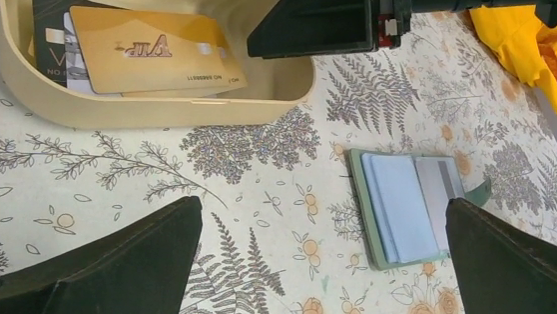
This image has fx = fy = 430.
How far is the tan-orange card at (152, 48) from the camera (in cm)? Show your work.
Real span: about 9.1 cm
Endpoints: (80, 50), (226, 47)
Span in pixels = sqrt((226 - 80)^2 + (50 - 47)^2) = 146 px
Depth = focal length * real span / span in pixels = 430 * 9.1 / 146 = 26.8 cm
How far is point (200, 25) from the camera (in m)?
0.288
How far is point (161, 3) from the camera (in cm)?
29.4
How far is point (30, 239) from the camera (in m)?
0.204
